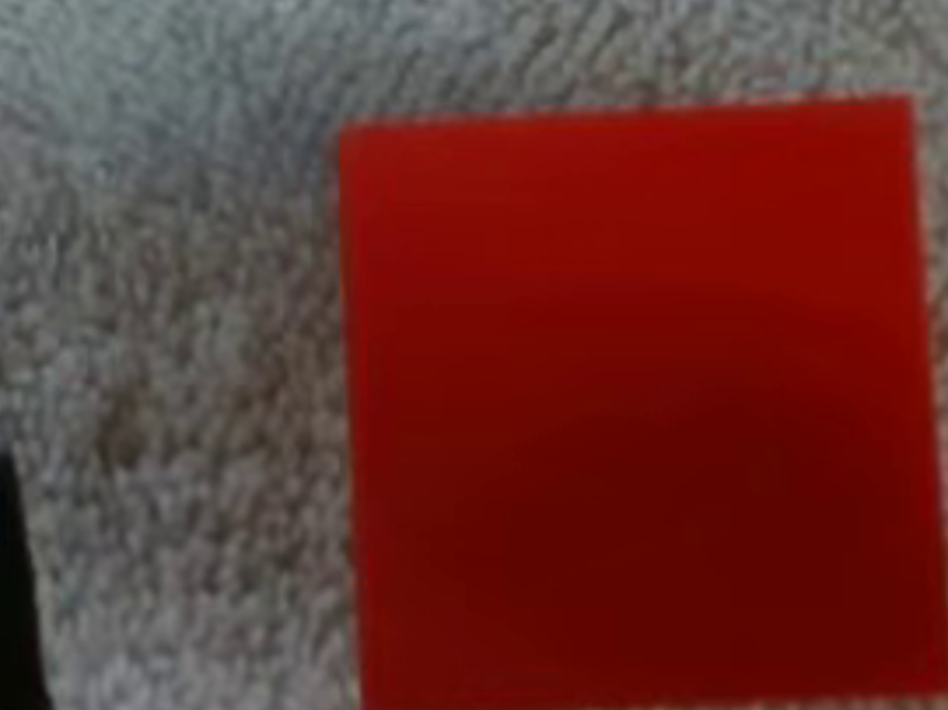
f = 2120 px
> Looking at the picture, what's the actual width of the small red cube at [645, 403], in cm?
4 cm
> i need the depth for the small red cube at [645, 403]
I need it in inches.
5 in
